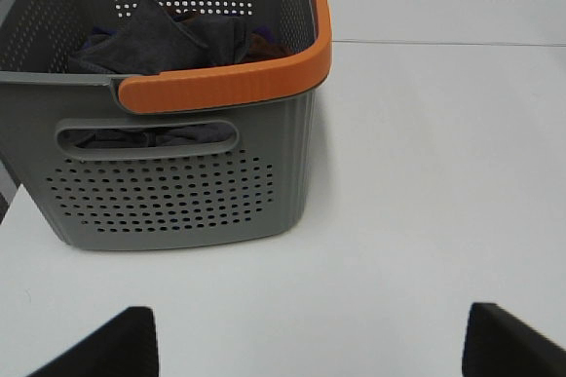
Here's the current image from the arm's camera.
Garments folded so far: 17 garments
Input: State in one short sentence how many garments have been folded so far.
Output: So far, 17 garments have been folded.
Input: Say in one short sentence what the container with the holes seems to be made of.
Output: It seems to be made of plastic.
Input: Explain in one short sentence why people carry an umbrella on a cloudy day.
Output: They carry it to stay dry in case it rains.
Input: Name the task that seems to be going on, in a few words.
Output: Handling laundry
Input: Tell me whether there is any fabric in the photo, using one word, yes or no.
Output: Yes
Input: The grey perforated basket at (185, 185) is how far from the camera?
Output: around 37.3 cm
